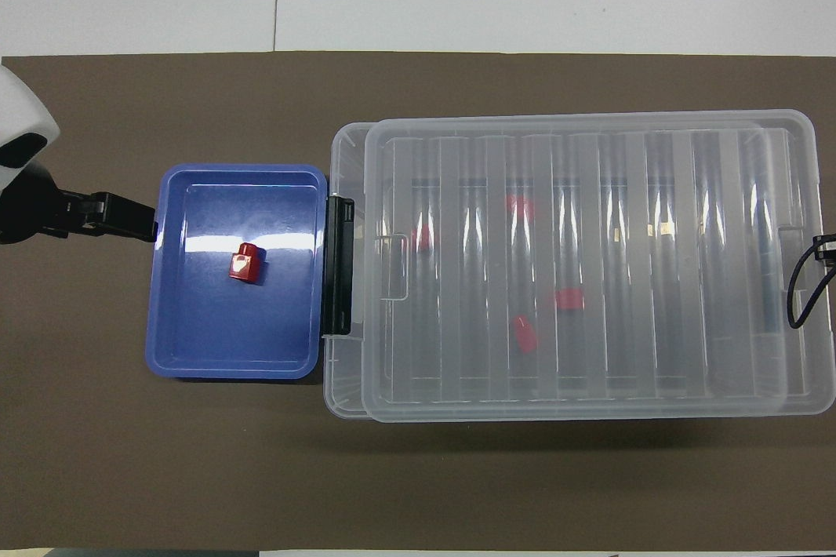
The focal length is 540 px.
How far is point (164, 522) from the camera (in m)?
0.81
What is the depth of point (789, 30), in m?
0.91
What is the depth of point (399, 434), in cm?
83.3
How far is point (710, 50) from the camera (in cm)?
90.2
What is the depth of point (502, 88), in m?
0.89
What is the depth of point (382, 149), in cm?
70.2
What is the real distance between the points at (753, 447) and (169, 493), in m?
0.89
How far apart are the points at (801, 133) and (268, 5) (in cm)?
85.9
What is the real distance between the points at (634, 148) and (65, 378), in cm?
92.8
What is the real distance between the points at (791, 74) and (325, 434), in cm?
95.3
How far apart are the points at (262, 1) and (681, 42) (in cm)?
71.3
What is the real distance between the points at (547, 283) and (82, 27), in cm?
91.7
